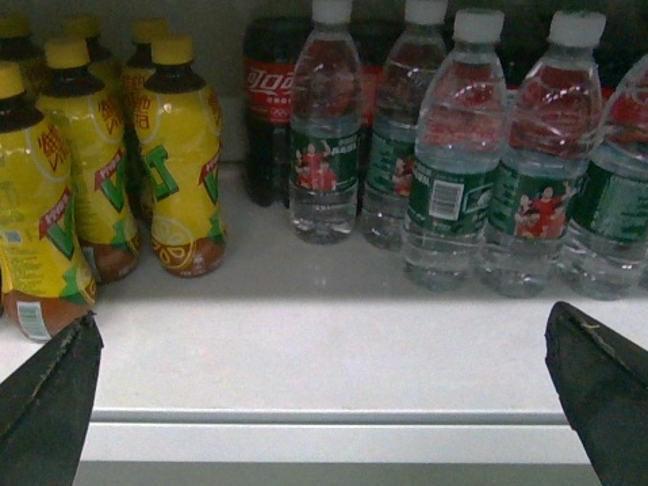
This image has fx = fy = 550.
**Question:** What direction, left or right, puts the gripper in line with the white cap located at (572, 27)?
**Answer:** right

**Question:** Looking at this photo, what's the depth of the white cap located at (572, 27)? (in inches)
**Answer:** 14.0 inches

